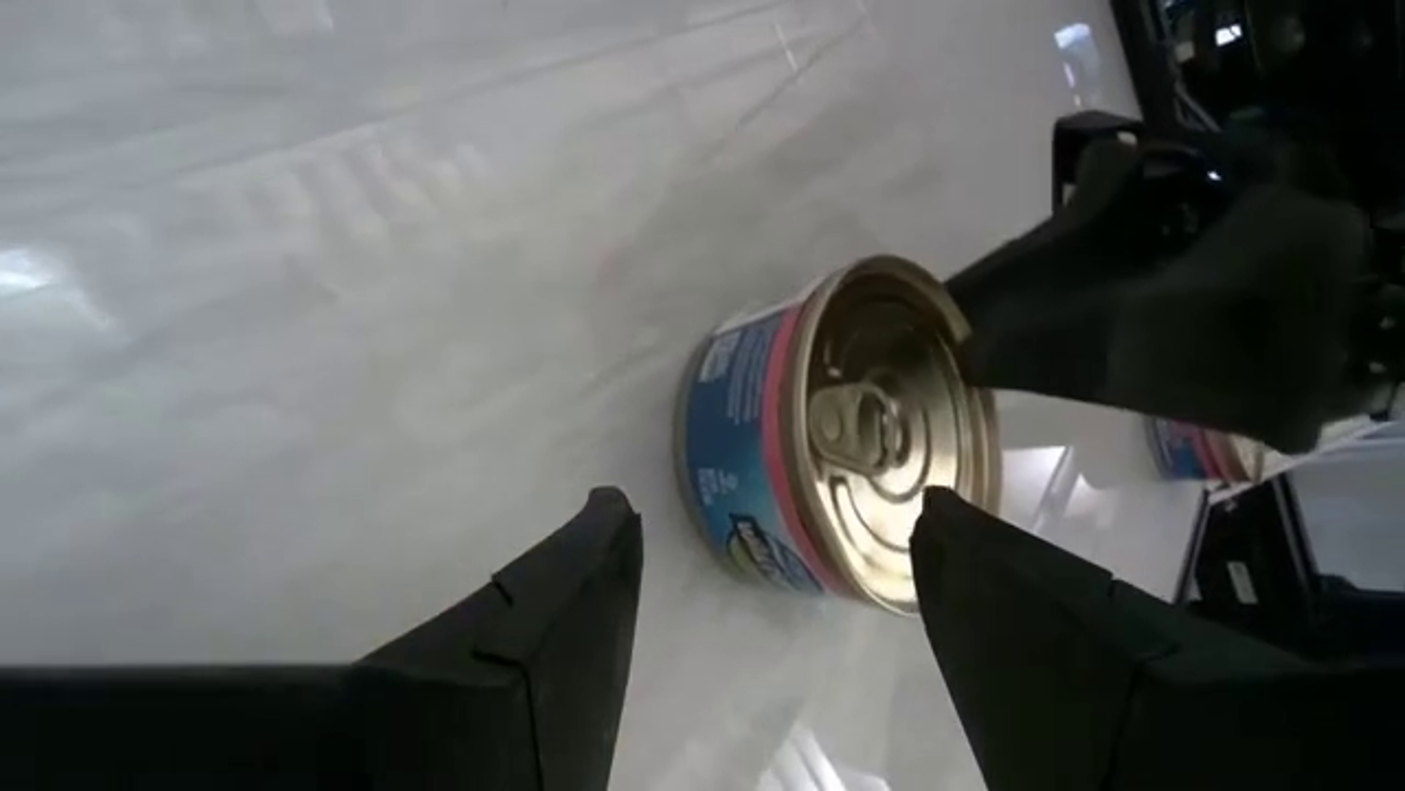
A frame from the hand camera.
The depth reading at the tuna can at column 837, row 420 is 15.3 cm.
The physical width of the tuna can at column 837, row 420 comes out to 8.2 cm.
